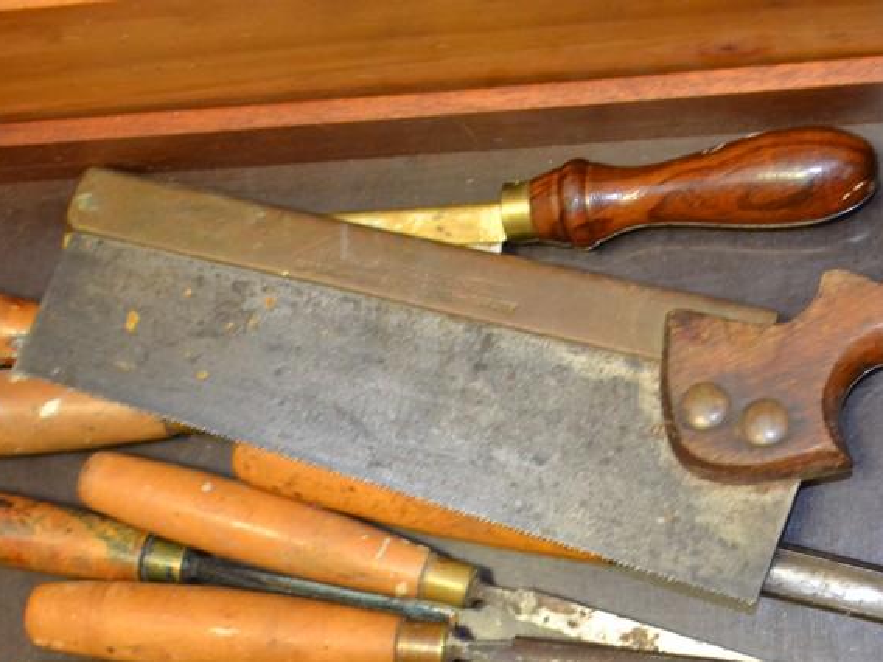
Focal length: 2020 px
> Let me know the length of the saw blade at 404,403. Answer in mm. Roughly is fine.
244 millimeters
> How far away does the hand saw at 575,404 sit from the point where this was shot? Answer in mm. Roughly is fine.
633 millimeters
